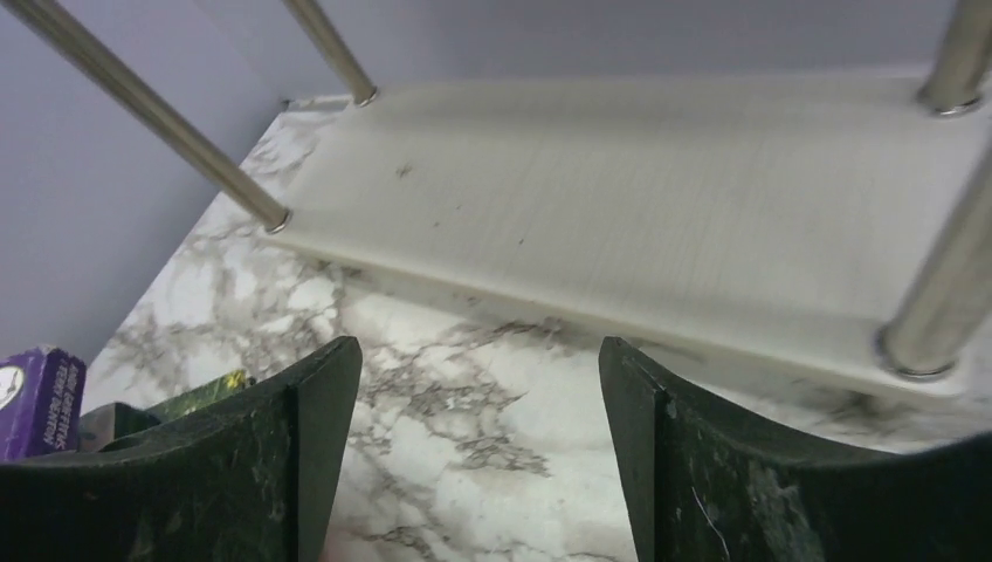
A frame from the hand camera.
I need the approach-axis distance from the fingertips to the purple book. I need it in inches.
0.8 in.
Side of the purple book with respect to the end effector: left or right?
Left.
